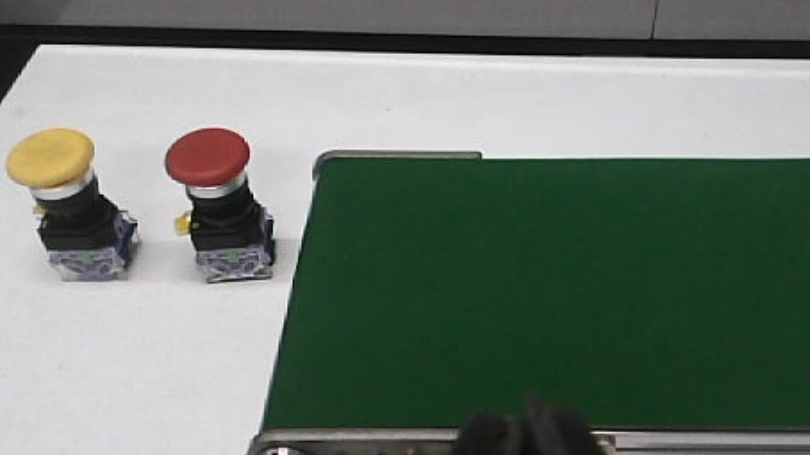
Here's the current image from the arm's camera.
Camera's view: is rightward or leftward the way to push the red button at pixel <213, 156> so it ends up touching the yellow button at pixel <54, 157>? Leftward
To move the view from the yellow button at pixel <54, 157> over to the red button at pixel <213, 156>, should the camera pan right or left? Right
